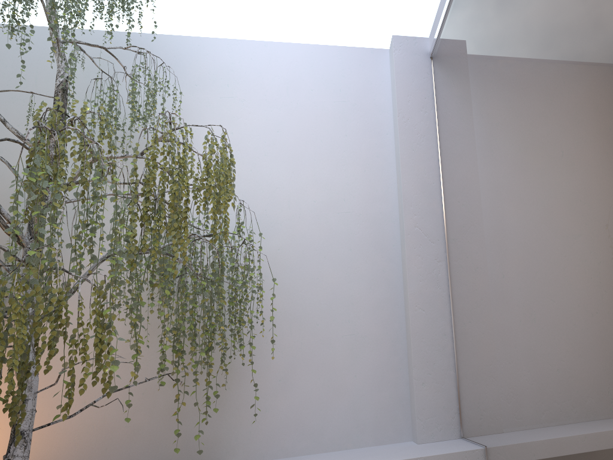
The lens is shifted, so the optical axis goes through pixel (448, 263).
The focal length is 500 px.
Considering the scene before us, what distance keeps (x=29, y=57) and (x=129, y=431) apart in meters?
2.56

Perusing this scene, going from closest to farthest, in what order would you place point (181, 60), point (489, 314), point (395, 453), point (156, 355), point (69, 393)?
1. point (69, 393)
2. point (489, 314)
3. point (395, 453)
4. point (156, 355)
5. point (181, 60)

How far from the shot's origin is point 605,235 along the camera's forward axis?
1.59 meters

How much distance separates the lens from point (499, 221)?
8.22ft

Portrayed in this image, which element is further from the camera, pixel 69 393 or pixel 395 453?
pixel 395 453

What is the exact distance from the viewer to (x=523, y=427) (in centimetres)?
227

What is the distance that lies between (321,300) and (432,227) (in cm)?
91

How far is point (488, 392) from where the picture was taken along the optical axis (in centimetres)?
274

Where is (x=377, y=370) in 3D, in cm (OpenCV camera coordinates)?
(-47, 72, 343)

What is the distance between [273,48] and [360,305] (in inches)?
80.8

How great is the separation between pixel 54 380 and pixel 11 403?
1.47m

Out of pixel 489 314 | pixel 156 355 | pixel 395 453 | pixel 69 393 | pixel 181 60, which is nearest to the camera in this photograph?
pixel 69 393

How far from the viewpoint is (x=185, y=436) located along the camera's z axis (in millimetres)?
3069

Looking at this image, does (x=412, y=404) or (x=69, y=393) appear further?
(x=412, y=404)

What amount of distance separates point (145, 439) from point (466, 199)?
239 centimetres

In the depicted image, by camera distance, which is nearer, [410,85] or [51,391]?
[51,391]

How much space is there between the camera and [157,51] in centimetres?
355

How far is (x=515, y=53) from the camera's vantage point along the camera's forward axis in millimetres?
2257

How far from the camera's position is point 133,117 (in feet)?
9.81

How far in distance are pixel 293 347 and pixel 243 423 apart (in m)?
0.54

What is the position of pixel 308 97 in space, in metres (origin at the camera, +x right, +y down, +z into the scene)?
(-1.06, -1.23, 3.74)

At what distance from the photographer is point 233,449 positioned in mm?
3116

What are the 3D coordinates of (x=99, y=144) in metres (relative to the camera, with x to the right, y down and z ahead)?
(-1.44, -0.49, 2.06)
